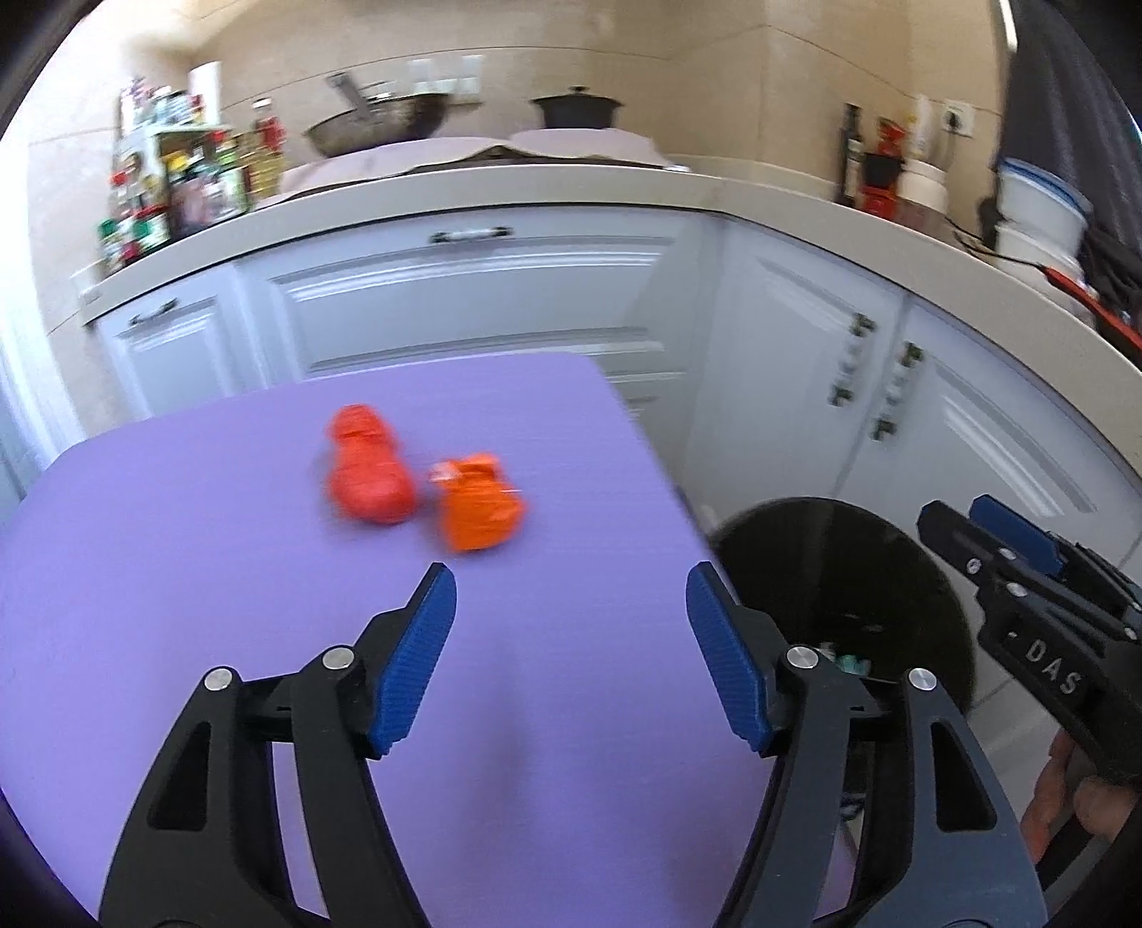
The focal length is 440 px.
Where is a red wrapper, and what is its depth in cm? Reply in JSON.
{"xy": [367, 477], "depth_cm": 21.7}
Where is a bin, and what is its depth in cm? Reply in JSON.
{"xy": [841, 572], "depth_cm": 36.3}
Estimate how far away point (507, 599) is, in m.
0.20
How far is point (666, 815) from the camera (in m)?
0.12
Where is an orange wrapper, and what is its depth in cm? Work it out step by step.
Location: (475, 505)
Edges: (470, 456), (489, 548)
Size in pixels = √((489 - 470)² + (548 - 456)²) = 94 px
Real size ≈ 4.8 cm
Depth = focal length × real size / size in pixels = 440 × 4.8 / 94 = 22.5 cm
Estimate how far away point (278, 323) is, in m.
0.58
